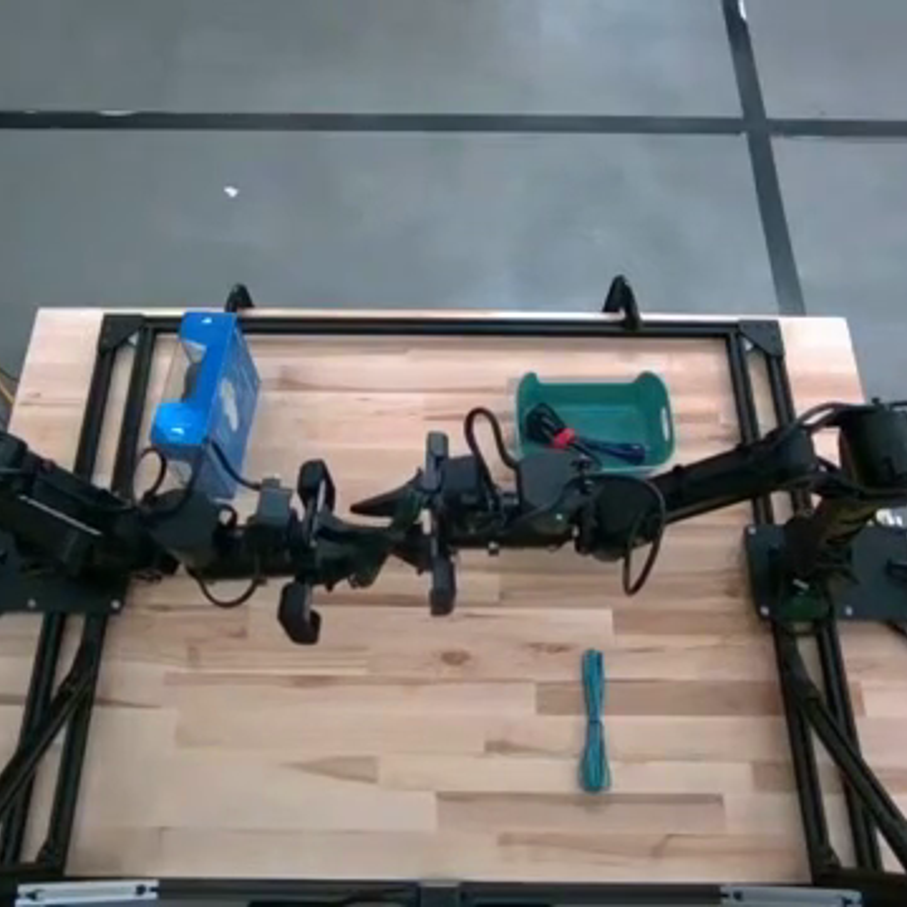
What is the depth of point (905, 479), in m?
0.672
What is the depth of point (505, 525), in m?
0.753
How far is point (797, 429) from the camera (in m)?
0.684
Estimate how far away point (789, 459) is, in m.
0.676
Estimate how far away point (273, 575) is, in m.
0.801
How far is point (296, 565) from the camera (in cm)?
78.8
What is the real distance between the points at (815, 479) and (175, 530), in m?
0.561
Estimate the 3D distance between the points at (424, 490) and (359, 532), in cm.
7.6
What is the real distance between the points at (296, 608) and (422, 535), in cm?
13.3
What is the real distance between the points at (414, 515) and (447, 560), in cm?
9.9
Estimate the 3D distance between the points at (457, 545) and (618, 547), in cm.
15.4
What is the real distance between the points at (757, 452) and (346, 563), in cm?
39.8
